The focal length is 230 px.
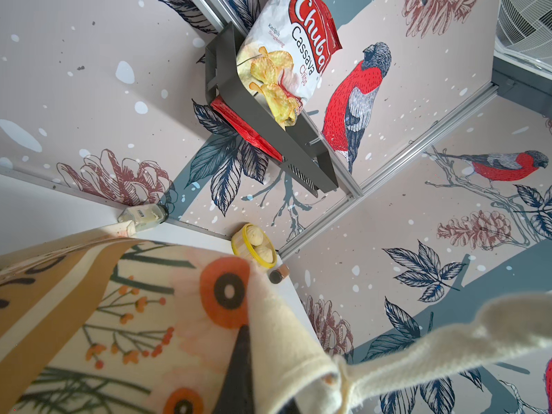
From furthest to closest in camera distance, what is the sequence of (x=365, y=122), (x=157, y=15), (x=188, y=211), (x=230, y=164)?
(x=365, y=122) > (x=188, y=211) > (x=230, y=164) > (x=157, y=15)

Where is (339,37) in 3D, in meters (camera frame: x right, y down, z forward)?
(0.136, -0.346, 0.516)

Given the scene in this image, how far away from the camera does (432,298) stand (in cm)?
79.0

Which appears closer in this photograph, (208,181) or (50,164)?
(50,164)

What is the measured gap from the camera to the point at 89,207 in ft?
1.42

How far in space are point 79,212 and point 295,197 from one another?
2.125 ft

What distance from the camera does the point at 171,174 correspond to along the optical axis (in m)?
0.55

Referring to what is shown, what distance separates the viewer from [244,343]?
8.6 centimetres

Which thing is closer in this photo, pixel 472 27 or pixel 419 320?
pixel 472 27

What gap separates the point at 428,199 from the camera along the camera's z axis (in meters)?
0.87

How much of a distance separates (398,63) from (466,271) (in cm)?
60.2

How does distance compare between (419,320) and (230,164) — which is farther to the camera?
(419,320)

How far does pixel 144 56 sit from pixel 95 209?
11.56 inches

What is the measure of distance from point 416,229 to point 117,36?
95.7cm

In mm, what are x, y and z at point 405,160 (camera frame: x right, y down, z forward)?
(490, -168, 942)

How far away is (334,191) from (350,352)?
0.55m

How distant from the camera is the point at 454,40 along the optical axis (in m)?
0.67

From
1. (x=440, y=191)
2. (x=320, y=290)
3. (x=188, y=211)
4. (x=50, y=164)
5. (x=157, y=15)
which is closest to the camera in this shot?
(x=157, y=15)

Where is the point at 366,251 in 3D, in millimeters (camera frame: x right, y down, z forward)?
(339, 159, 933)

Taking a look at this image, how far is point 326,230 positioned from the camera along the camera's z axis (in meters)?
1.05

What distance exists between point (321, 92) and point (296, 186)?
31.3 cm

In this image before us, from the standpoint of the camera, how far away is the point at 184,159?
0.54m

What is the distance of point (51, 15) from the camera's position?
28.3 centimetres
